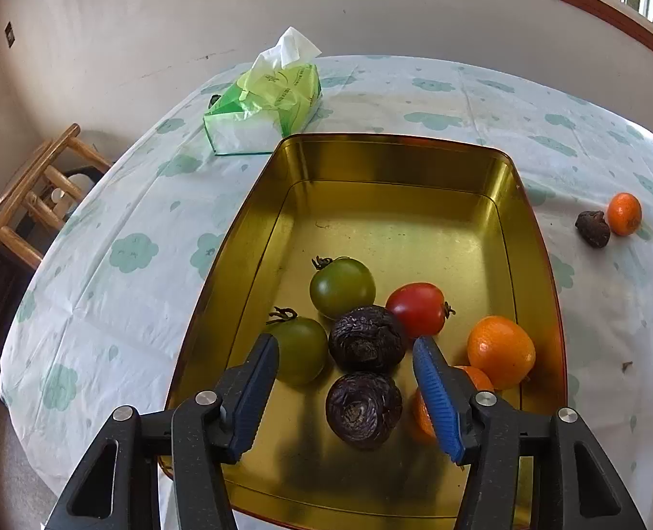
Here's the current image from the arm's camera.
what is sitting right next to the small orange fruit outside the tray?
a small dark wrinkled object

The point at (515, 373) from the point at (225, 366), distance in mm? Answer in a sentence.
That's roughly 161 millimeters.

distance camera the gold tin at (502, 168)
Report lengths in mm. Answer in a sentence.
I'd estimate 185 millimeters.

How far is it from the point at (428, 263) over to the point at (287, 226) in mm? Tell me briefly.
Approximately 107 millimeters.

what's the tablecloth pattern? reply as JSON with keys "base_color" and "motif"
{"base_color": "white", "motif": "green cloud-like shapes"}

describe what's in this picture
Two gripper fingers reach over a gold tray of tomatoes, orange citrus and dark wrinkled round items on a cloth-covered table, with a tissue pack behind it.

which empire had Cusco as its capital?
the Inca Empire

Determine the distance from the point at (453, 169) to the gold tin at (502, 168). Report lengths in mm. Tell me briefly.
Close to 40 millimeters.

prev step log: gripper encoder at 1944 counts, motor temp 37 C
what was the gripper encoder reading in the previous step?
1944 counts

